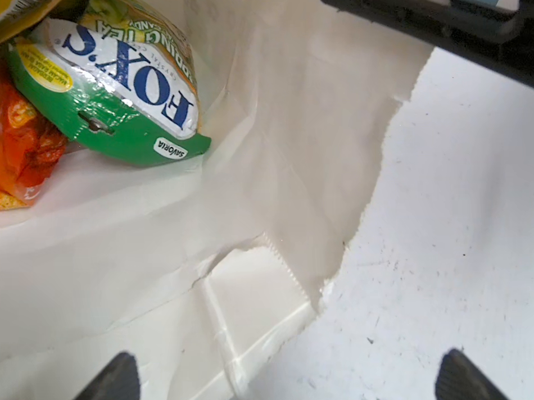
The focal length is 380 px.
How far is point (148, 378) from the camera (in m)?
0.16
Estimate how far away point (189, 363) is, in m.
0.17
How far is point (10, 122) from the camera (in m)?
0.20
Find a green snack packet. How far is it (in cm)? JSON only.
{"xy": [103, 71], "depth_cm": 19.3}
